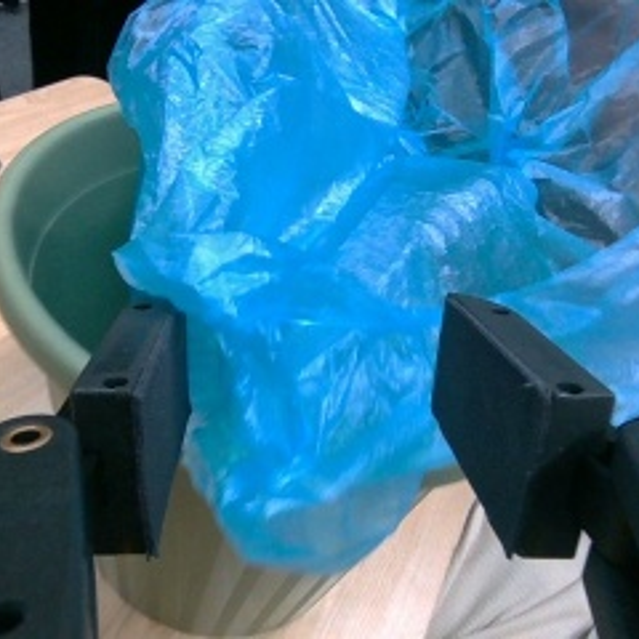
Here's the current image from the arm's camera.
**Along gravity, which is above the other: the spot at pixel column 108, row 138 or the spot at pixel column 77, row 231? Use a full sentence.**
Of the spot at pixel column 108, row 138 and the spot at pixel column 77, row 231, the spot at pixel column 108, row 138 is higher.

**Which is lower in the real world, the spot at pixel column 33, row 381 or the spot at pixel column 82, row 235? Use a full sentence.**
Of the spot at pixel column 33, row 381 and the spot at pixel column 82, row 235, the spot at pixel column 33, row 381 is lower.

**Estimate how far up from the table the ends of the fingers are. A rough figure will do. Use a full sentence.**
The fingertips are 236 millimeters off the table.

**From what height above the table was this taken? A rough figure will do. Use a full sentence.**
The camera is 314 millimeters above the table.

